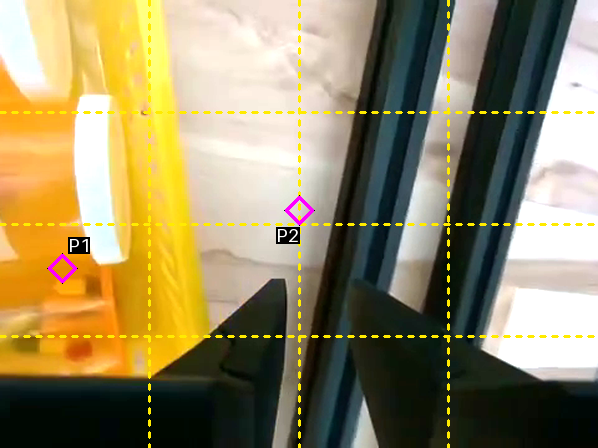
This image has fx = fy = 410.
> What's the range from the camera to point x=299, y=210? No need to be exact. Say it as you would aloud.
Sixteen centimetres.
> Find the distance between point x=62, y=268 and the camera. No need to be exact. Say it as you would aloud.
Ten centimetres.
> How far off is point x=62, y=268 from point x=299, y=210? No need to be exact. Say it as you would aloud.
Nine centimetres.
